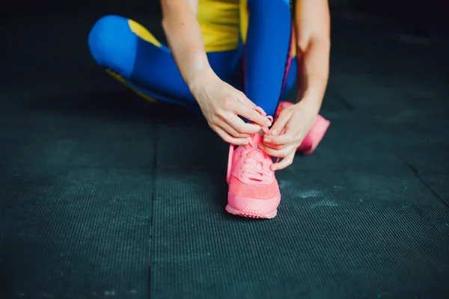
### Before the grasp: does the pink sneaker @ x=252, y=180 fit within a 0.13 meters grip aperture?
Yes.

